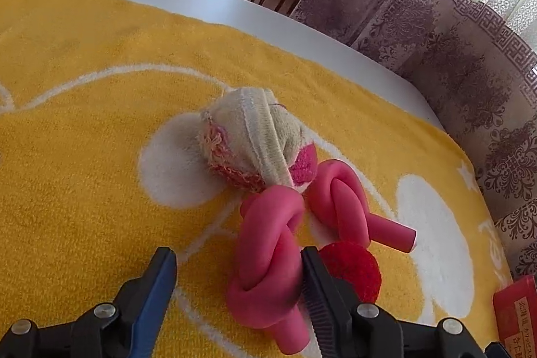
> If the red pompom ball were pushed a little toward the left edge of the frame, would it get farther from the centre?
No
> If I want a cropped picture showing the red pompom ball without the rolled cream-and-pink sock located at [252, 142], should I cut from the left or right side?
Left
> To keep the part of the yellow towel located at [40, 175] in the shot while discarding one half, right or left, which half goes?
Right
